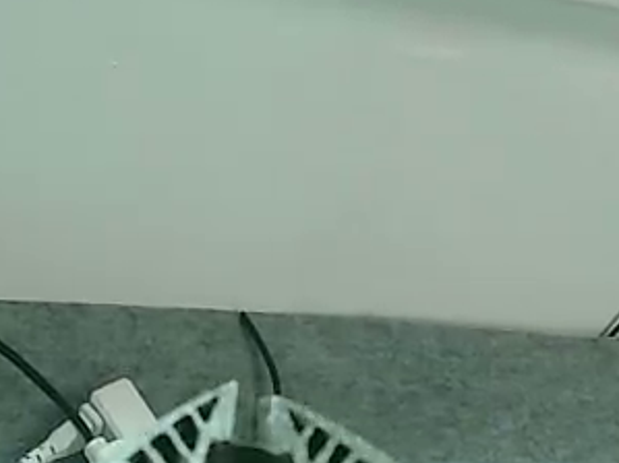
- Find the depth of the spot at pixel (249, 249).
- 50.2 cm
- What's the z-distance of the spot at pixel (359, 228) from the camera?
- 50.4 cm
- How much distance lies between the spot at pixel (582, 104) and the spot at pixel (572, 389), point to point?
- 18.9 cm
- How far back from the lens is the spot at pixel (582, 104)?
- 46.6 cm
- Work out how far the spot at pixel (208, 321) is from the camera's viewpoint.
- 52.4 cm
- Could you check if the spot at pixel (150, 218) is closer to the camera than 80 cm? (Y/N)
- Y
